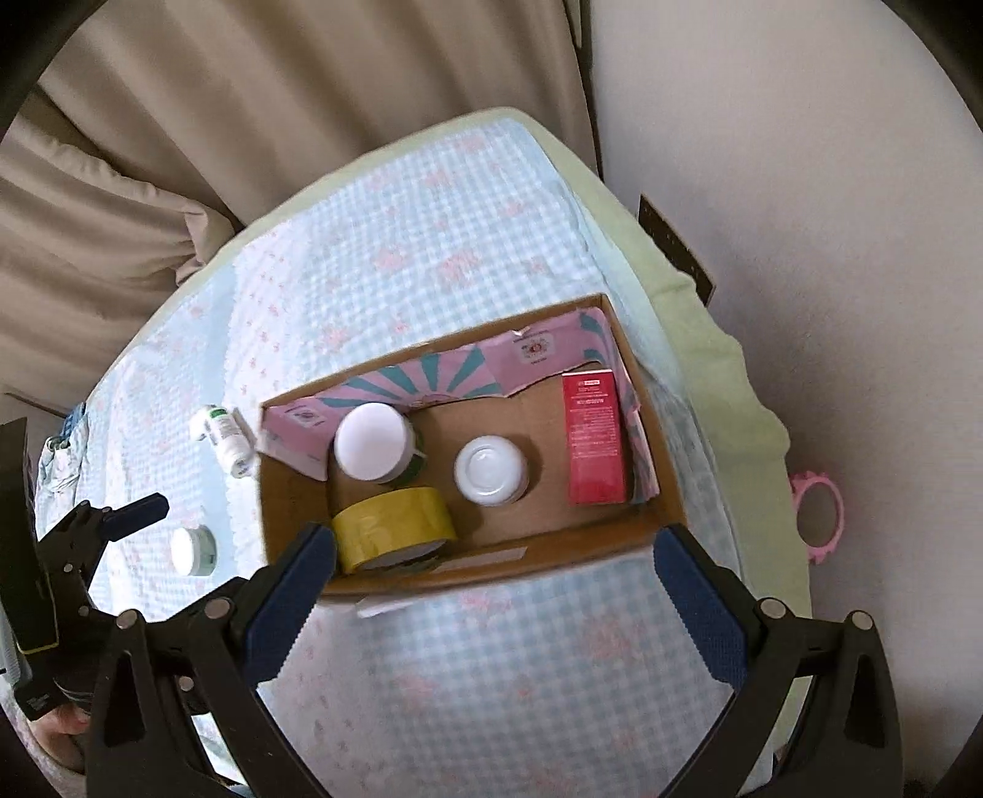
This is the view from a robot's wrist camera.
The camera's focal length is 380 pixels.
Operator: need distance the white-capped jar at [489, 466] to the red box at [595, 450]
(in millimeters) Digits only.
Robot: 82
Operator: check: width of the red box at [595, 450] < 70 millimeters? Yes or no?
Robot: Yes
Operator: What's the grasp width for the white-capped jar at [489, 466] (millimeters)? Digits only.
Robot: 57
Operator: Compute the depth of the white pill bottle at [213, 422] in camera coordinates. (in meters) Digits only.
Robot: 0.404
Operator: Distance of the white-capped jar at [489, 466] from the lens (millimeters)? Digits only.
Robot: 290
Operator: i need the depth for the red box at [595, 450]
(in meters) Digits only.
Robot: 0.276
